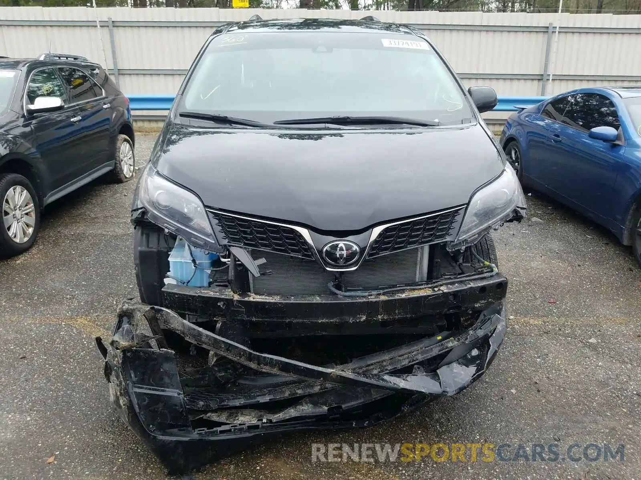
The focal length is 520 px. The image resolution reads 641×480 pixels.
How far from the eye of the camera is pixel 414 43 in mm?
3906

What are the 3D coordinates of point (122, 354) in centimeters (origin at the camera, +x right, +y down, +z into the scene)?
(-80, 46, 210)

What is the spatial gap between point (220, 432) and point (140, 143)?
919 cm

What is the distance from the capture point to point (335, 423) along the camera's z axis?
8.00 feet

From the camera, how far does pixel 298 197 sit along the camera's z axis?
2.33 m

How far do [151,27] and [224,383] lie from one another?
11.8 metres

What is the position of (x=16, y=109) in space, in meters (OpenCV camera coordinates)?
(-2.94, -1.26, 5.03)

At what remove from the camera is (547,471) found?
251cm

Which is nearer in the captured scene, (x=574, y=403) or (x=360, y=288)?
(x=360, y=288)

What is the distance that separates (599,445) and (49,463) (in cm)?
274

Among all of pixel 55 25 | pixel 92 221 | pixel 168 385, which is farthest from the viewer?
pixel 55 25

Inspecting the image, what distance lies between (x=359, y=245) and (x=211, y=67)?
207 centimetres

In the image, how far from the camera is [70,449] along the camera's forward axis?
258 cm

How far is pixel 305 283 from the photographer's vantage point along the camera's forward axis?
238 centimetres

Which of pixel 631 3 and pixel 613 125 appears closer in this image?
pixel 613 125

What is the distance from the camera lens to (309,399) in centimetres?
236

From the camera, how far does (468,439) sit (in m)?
2.71

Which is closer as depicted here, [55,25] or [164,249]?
[164,249]

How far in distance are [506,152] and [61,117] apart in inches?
234

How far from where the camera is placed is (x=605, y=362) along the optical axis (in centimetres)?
344

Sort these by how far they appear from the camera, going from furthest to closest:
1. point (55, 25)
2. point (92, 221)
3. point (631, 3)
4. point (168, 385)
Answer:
point (631, 3)
point (55, 25)
point (92, 221)
point (168, 385)

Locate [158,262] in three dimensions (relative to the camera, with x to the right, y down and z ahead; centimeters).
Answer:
(-82, 11, 262)

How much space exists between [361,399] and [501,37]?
11977 mm
